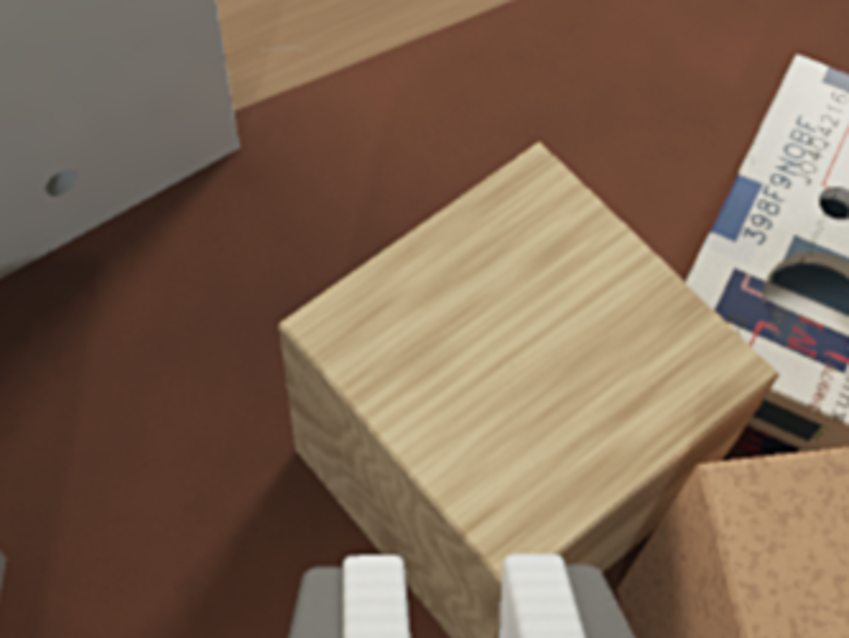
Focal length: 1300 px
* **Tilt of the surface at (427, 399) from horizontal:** 0 deg
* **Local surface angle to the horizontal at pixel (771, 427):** 90 deg
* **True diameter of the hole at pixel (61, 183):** 8 mm
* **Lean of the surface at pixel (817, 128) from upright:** 90 deg
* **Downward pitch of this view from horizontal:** 63 deg
